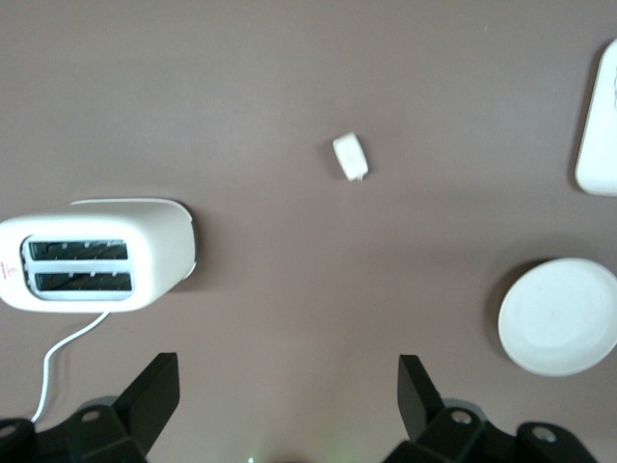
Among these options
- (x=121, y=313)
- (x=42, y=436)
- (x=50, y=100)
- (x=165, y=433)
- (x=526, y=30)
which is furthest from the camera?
(x=165, y=433)

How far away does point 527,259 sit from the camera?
600mm

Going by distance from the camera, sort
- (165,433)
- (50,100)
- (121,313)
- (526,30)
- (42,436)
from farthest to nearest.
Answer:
(165,433), (121,313), (50,100), (526,30), (42,436)

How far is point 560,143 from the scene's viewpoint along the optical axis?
0.56 m

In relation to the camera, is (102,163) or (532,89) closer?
(532,89)

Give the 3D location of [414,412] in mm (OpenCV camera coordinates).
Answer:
(35, 61, 127)

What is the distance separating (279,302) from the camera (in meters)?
0.63

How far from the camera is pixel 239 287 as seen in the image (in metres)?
0.63

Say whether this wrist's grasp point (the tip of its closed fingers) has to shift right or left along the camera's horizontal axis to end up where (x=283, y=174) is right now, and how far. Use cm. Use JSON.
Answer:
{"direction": "left", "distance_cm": 3.3}

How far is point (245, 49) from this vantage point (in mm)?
552

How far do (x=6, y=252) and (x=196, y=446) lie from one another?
480 mm

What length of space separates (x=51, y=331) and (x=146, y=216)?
0.36 meters

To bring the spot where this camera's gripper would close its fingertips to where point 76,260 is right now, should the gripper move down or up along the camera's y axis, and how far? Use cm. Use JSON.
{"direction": "up", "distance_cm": 2.9}

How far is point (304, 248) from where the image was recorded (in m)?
0.61

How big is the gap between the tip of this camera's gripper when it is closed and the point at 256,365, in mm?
532

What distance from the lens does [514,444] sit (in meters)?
0.10

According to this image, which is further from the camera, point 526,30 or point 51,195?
point 51,195

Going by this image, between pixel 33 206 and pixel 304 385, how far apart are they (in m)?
0.55

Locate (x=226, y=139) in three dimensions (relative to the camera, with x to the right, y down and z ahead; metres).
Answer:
(-0.133, -0.150, 0.581)

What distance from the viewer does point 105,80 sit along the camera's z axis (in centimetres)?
57.1

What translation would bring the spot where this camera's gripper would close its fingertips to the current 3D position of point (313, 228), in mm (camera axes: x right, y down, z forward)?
(14, -74, 440)

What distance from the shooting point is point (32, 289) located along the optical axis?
18.89 inches

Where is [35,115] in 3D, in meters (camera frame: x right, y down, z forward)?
(-0.438, -0.191, 0.587)

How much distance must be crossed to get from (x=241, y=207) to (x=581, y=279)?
0.56m

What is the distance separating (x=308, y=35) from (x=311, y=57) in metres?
0.03

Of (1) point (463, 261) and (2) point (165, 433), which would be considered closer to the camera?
(1) point (463, 261)

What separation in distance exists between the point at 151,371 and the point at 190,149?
0.51 m
